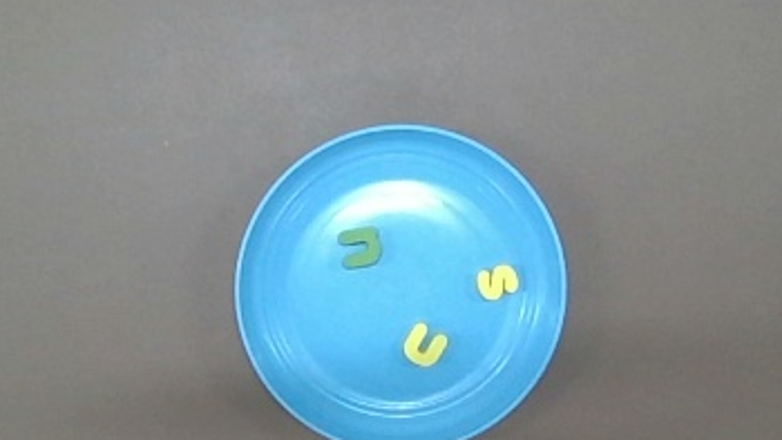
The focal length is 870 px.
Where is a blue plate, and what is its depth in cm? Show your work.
Position in the image: (401, 278)
Opposite edges: (237, 289), (566, 289)
Apparent size = 566 − 237 = 329 px
Real size ≈ 19.6 cm
Distance = focal length × real size ÷ apparent size = 870 × 19.6 ÷ 329 = 51.8 cm
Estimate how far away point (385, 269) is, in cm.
53.2
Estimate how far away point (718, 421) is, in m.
0.555
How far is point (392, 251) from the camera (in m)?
0.531
